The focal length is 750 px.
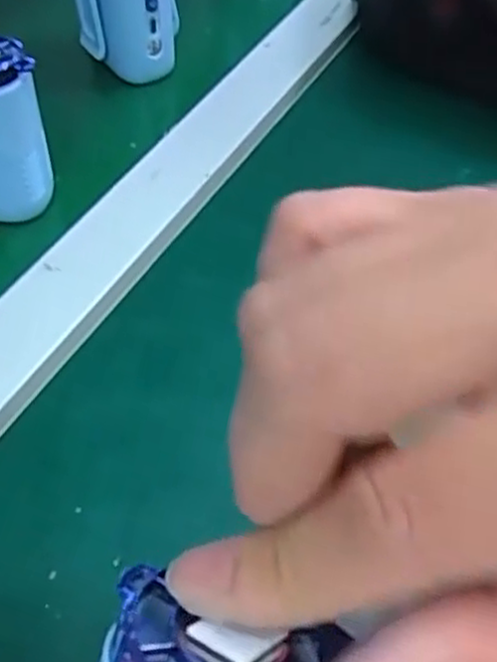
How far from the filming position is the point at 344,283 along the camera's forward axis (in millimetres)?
121

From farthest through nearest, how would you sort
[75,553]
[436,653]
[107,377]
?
[107,377] → [75,553] → [436,653]

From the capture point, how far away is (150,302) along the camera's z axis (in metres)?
0.33

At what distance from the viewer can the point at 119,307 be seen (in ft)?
1.07

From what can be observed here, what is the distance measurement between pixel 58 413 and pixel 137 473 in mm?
42

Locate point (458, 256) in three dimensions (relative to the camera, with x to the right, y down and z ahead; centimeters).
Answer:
(3.3, -1.2, 12.1)

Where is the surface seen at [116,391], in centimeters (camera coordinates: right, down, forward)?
(-5.3, 2.4, 30.3)

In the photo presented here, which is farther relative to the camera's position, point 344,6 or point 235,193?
point 344,6

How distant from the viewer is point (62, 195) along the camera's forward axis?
1.246 ft

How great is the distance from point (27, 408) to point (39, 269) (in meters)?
0.07

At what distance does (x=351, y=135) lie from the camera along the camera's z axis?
17.08 inches

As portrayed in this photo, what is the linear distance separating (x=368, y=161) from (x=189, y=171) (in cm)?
10.6

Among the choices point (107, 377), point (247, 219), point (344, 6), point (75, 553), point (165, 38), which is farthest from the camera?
point (344, 6)

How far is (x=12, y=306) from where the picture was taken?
0.33m

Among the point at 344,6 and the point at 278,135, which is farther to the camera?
the point at 344,6

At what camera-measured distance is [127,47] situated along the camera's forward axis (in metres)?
0.43

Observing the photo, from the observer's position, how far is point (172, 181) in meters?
0.38

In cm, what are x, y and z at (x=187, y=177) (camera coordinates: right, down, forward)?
(-3.1, -7.9, 38.1)

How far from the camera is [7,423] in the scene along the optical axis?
291 mm

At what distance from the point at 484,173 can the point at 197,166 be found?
0.15 metres

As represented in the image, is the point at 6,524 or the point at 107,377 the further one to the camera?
the point at 107,377

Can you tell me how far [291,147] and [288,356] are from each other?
0.33 meters

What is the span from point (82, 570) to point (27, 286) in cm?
13.4
